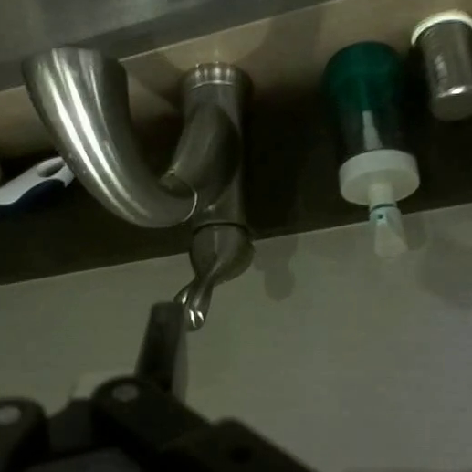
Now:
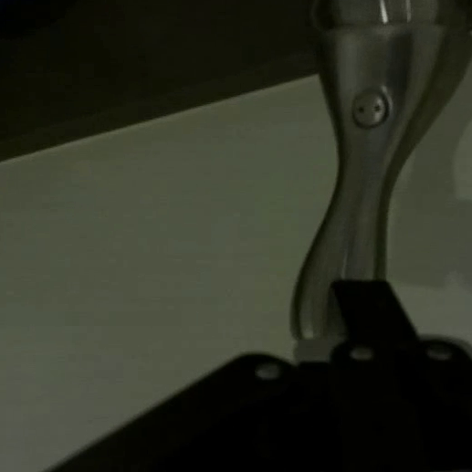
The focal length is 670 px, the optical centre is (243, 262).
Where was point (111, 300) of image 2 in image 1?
[82, 365]
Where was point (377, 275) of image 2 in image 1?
moved
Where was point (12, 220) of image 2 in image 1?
[24, 316]
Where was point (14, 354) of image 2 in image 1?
[20, 396]
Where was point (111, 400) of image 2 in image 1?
hidden
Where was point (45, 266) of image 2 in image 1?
[43, 344]
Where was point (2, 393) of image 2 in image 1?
hidden
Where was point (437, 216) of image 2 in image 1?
[256, 326]
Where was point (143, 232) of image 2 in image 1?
[104, 327]
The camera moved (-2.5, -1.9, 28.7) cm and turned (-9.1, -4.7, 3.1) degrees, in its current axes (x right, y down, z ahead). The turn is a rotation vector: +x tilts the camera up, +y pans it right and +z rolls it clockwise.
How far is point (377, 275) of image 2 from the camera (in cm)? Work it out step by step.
In image 1: it moved, so can't triangulate
Estimated depth ≈ 18.7 cm
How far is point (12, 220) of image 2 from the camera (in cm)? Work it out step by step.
In image 1: (24, 316)
Lens distortion: small
Corrected for the turn = (24, 316) rotated by (9.1, 4.7, -3.1) degrees = (84, 219)
Shift in x = 84 − 12 = 72 px
Pixels from centre = 84 − 243 = -159 px
Depth = (focal length × move right − pixels from centre × move ahead) ÷ shift = (670 × (-2.5) − (-159) × 28.7) ÷ 72 = (-1675 − (-4563.3)) ÷ 72 = 2888.3 ÷ 72 = 40.1 cm
